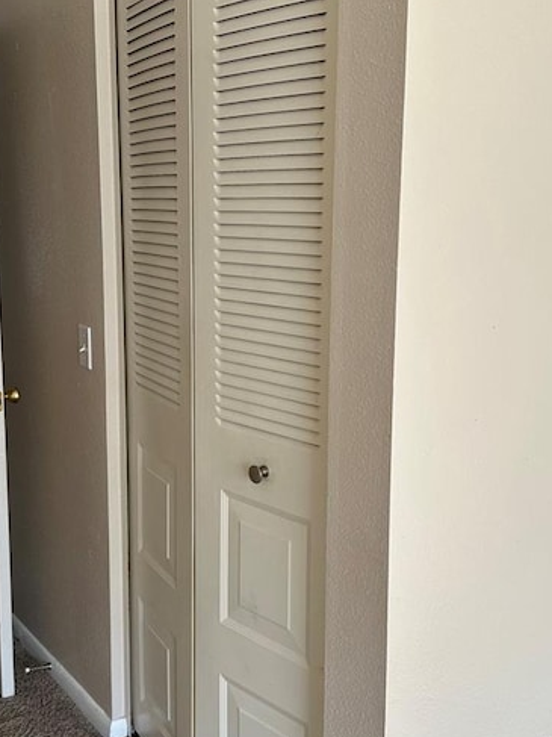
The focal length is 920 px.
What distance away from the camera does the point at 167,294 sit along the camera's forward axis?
6.83 ft

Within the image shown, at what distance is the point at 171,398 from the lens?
210 centimetres

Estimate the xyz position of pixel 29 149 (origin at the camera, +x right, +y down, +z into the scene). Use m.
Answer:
(-0.72, -0.64, 2.64)

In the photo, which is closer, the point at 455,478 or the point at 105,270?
the point at 455,478

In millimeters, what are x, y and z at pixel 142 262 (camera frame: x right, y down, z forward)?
(-321, -255, 2196)

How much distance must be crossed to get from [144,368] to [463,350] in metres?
0.95

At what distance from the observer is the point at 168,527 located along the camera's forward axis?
2175mm

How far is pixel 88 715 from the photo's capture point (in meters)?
2.59

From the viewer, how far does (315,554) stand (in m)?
1.72

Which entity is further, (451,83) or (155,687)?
(155,687)

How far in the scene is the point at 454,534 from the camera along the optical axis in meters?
1.57

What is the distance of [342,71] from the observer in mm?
1461

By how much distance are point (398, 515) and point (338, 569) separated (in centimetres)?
19

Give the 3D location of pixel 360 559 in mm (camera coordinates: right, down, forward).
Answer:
(142, 320, 1547)

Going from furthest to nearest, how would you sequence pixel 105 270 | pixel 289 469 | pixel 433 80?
pixel 105 270 → pixel 289 469 → pixel 433 80

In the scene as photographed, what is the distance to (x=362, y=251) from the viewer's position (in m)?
1.47

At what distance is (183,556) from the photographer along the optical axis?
2.09 m

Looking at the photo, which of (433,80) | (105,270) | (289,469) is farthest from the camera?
(105,270)

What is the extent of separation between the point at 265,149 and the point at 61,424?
1.24 meters

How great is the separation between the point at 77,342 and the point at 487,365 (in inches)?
49.8

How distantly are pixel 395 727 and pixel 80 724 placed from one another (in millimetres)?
1325

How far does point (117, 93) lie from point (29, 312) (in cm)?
83

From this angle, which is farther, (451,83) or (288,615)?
(288,615)
